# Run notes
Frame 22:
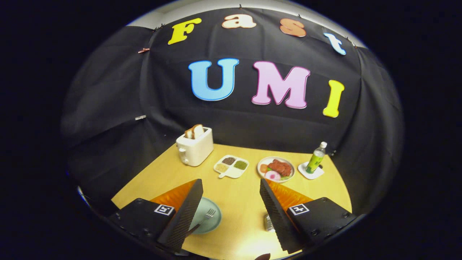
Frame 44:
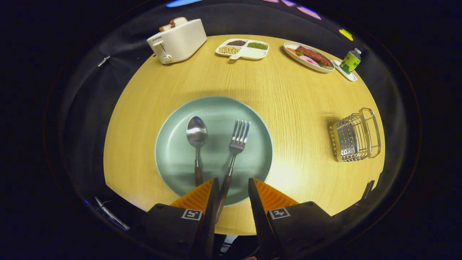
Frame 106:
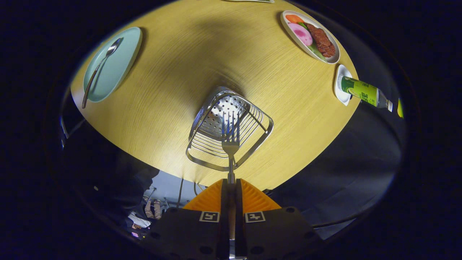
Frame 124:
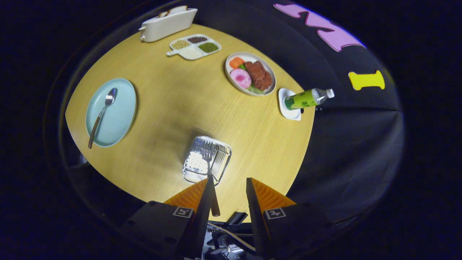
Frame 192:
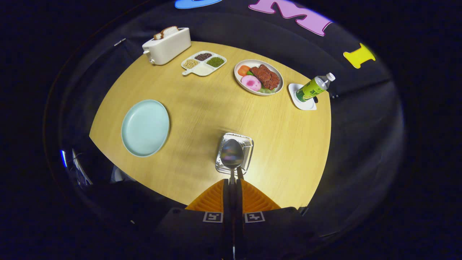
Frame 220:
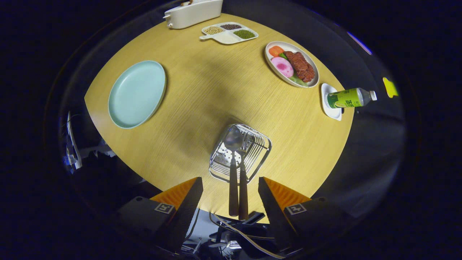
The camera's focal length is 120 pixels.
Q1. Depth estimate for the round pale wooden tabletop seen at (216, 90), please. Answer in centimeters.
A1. 26.1 cm.

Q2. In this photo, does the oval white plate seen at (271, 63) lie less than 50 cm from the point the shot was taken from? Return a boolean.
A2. True

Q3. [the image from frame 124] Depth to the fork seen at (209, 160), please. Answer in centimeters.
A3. 28.5 cm.

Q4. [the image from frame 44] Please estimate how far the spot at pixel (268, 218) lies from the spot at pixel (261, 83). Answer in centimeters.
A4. 27.7 cm.

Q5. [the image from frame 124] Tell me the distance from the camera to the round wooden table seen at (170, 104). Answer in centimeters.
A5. 26.8 cm.

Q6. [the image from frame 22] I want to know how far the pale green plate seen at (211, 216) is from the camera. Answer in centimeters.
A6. 31.9 cm.

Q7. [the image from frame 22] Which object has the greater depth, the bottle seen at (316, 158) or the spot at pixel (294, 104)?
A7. The spot at pixel (294, 104).

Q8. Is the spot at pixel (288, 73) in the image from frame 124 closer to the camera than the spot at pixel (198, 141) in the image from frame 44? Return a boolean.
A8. False

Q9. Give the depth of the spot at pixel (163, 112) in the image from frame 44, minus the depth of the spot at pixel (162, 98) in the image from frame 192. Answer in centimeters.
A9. -11.6 cm.

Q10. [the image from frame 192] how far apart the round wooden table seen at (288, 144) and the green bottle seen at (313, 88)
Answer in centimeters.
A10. 25.0 cm.

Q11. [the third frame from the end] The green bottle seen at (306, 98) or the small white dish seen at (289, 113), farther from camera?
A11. The small white dish.

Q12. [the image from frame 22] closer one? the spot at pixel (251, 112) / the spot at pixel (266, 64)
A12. The spot at pixel (266, 64).

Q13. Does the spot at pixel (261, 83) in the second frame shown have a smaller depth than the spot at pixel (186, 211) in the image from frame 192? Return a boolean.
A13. False

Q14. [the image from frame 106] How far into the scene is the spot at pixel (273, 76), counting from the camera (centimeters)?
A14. 19.1 cm.

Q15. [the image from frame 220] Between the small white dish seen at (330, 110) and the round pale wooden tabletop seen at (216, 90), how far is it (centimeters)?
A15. 38.1 cm.

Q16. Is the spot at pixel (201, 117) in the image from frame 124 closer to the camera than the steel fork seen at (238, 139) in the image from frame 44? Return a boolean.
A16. False

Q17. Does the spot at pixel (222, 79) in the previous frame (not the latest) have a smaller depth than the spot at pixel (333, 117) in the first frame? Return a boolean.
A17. True

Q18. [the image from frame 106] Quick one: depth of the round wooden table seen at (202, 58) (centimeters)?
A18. 15.1 cm.

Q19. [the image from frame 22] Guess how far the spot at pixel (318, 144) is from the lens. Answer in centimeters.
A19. 72.0 cm.

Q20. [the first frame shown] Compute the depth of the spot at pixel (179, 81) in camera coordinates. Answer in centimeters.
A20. 63.1 cm.

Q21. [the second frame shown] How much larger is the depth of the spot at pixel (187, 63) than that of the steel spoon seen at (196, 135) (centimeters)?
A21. 9.5 cm.

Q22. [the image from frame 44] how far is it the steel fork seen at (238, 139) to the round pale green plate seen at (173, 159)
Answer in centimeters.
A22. 12.3 cm.

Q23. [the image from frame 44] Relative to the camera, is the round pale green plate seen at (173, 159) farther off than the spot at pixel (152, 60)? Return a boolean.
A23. False

